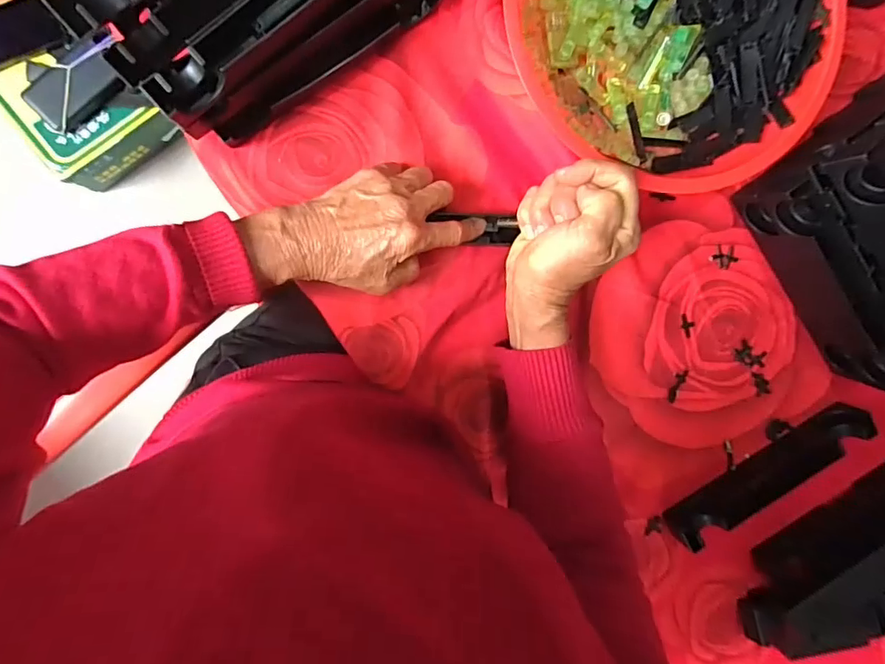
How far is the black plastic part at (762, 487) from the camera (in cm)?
44.8
